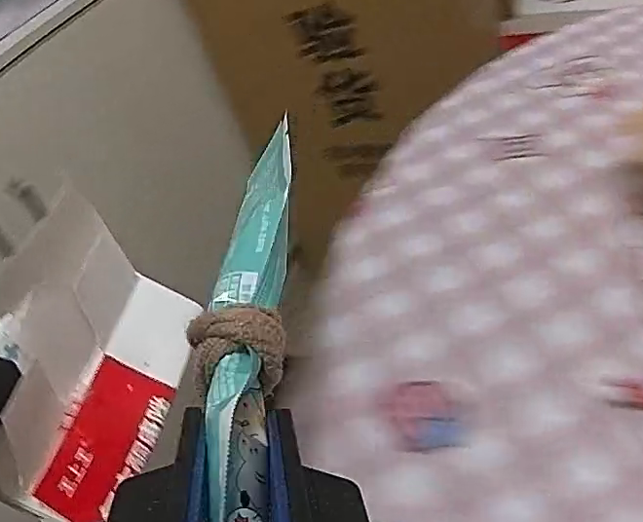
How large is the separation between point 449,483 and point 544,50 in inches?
11.28

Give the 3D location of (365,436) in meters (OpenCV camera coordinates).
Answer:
(0.015, 0.056, 0.186)

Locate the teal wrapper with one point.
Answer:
(258, 221)

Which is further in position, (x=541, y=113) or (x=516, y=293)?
(x=541, y=113)

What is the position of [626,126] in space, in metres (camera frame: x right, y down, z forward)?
(0.153, -0.066, 0.266)

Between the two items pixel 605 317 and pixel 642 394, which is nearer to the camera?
pixel 642 394

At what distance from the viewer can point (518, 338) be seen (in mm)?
198

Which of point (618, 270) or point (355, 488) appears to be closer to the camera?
point (355, 488)

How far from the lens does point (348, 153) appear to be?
1.064m

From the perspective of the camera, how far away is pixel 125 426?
176 millimetres

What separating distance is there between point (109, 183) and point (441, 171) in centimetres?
65.9

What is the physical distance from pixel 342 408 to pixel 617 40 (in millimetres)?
295

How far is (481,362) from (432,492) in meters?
0.050

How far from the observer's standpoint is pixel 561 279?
0.211 meters

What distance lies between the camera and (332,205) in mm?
1166

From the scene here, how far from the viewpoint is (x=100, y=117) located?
2.647 feet

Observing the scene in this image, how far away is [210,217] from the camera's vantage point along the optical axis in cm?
104.9

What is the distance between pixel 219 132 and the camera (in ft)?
3.471
